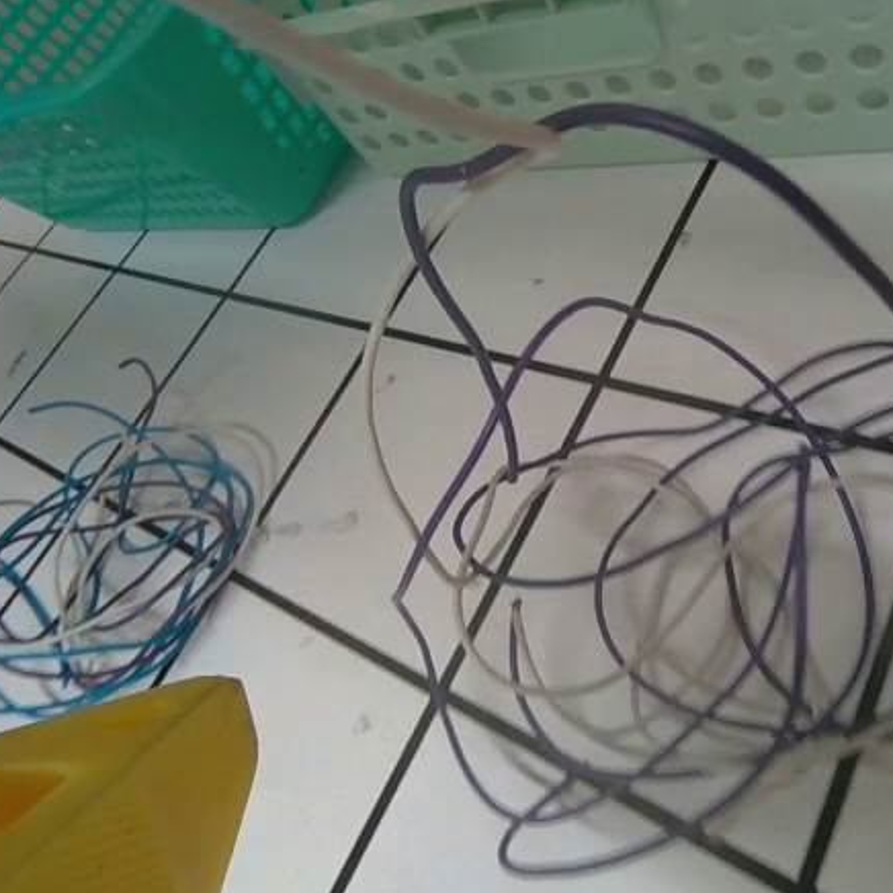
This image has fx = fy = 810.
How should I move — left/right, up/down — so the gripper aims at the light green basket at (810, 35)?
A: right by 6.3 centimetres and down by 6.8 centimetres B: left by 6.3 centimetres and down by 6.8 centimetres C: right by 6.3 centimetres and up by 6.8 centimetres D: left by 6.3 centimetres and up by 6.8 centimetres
C: right by 6.3 centimetres and up by 6.8 centimetres
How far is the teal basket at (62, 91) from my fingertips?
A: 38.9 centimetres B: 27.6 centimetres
B: 27.6 centimetres
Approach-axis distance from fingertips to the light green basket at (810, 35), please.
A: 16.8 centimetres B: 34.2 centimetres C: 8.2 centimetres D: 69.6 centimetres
A: 16.8 centimetres
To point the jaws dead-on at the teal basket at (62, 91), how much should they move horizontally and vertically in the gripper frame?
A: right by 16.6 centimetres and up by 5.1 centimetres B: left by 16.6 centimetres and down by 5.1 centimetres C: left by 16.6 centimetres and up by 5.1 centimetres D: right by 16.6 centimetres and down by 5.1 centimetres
C: left by 16.6 centimetres and up by 5.1 centimetres
